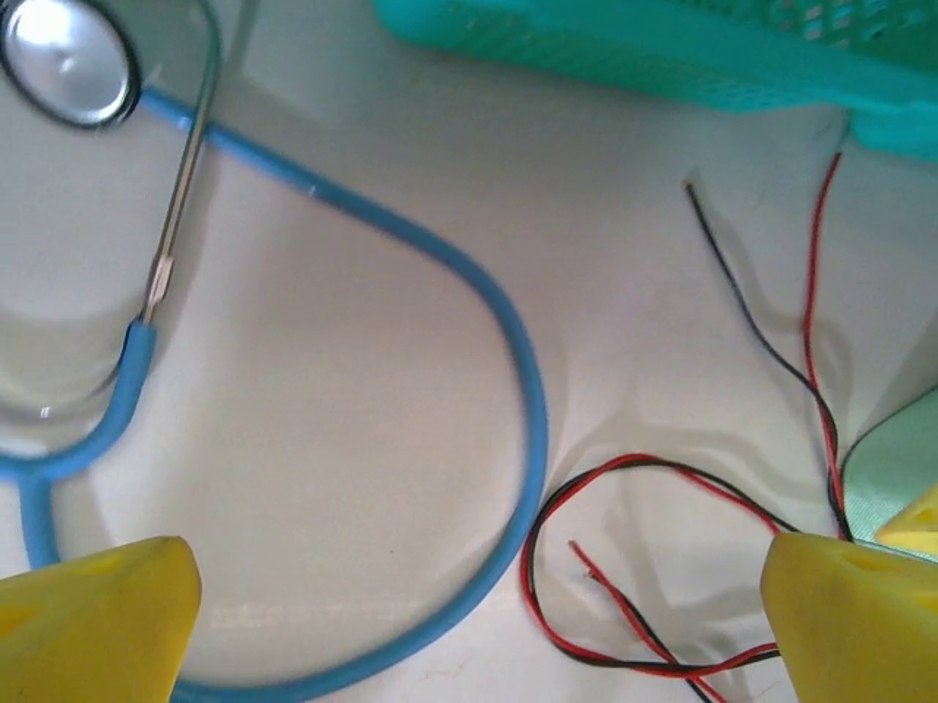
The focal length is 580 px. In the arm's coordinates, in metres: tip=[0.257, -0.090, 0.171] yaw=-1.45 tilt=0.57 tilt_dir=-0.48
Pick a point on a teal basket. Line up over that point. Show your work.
Teal basket: pixel (724, 54)
Where the gripper would land: (351, 441)
Gap right in the image ≈ 0.095 m
Gap up in the image ≈ 0.122 m
Image right, in the arm's axes = (cos(yaw), sin(yaw)) = (cos(-1.45), sin(-1.45)) = (0.121, -0.993)
Image up, in the arm's axes = (-sin(yaw), cos(yaw)) = (0.993, 0.121)
Move = gap right × image right + gap up × image up = 0.095 × (0.121, -0.993) + 0.122 × (0.993, 0.121) = (0.133, -0.080) m
Goal = tip + move = (0.257, -0.090) + (0.133, -0.080) = (0.390, -0.170) m
Distance to move = √(0.133² + (-0.080)²) = 0.155 m
Lined up already (within 0.02 m)? 0.155 ≥ 0.02, so no
